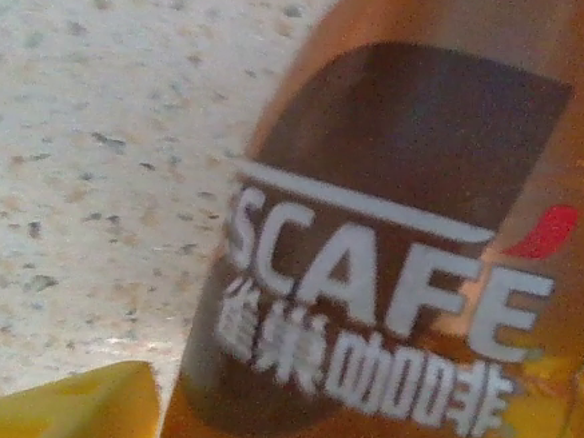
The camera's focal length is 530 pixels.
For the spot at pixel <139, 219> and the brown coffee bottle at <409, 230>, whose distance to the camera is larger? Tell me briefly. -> The spot at pixel <139, 219>, by depth.
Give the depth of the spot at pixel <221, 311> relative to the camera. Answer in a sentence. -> The spot at pixel <221, 311> sits about 0.065 metres away.
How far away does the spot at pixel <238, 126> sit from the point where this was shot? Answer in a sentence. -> I'd say 0.105 metres.
